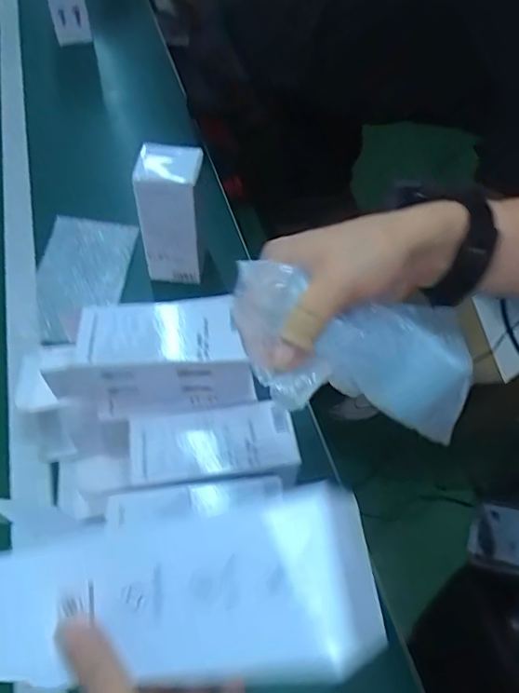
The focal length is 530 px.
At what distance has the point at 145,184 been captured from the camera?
0.595 meters

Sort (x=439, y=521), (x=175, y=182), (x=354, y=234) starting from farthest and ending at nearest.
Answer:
(x=439, y=521)
(x=175, y=182)
(x=354, y=234)

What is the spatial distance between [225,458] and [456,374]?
24.0cm

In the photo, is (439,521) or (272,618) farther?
(439,521)

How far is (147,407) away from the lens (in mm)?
525

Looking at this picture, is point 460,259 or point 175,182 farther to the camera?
point 175,182

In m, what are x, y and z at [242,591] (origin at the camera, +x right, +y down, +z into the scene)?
(-0.008, 0.111, 0.239)

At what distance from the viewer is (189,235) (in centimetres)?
66.3

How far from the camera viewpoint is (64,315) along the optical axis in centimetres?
66.4

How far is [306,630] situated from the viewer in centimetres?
22.5

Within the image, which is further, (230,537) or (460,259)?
(460,259)

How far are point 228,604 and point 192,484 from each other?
25.8 cm

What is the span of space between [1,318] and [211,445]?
97.5cm

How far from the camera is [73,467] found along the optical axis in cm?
56.4

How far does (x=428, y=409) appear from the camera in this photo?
375mm

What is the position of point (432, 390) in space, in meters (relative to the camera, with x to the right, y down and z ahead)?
(0.121, 0.031, 0.367)

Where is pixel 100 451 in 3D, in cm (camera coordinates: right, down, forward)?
(-17.1, 11.3, 56.5)

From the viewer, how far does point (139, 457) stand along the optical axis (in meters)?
0.548

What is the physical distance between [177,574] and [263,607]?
0.046m

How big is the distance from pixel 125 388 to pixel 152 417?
4.1 centimetres

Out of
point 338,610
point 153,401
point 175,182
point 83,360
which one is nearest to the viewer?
point 338,610

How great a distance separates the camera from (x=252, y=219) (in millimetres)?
1534

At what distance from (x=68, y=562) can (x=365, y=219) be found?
0.257 meters
